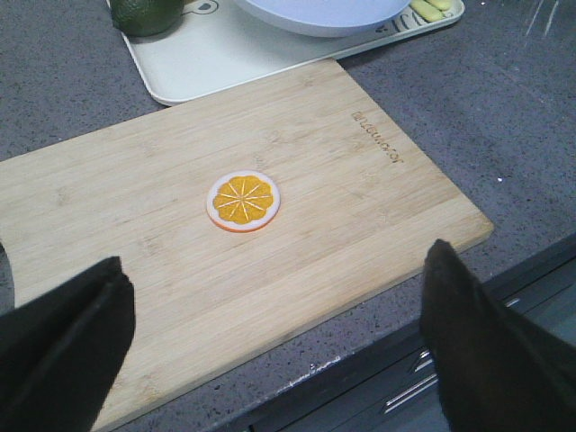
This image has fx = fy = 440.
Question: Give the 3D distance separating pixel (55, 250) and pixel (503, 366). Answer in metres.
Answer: Estimated: 0.314 m.

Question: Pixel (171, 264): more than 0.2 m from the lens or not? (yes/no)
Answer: Yes.

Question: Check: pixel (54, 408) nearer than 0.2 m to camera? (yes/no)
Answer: Yes.

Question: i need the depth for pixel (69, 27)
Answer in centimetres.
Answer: It's about 51.9 cm away.

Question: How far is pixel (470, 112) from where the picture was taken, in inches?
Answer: The camera is 16.2 in from pixel (470, 112).

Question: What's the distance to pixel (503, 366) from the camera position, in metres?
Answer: Estimated at 0.076 m.

